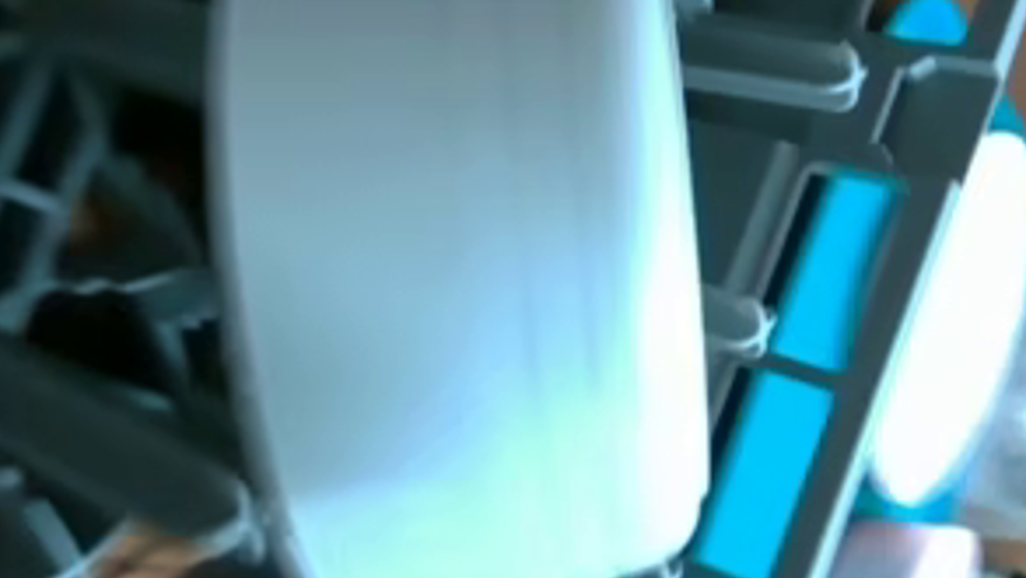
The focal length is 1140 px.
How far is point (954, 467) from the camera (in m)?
0.610
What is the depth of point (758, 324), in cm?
21.7
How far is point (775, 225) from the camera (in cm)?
28.1
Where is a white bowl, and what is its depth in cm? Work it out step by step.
Position in the image: (446, 99)
Edges: (222, 265), (690, 223)
Size in pixels = sqrt((690 - 222)^2 + (265 - 223)^2) = 470 px
Physical size: about 5.1 cm
Depth = focal length * physical size / size in pixels = 1140 * 5.1 / 470 = 12.4 cm
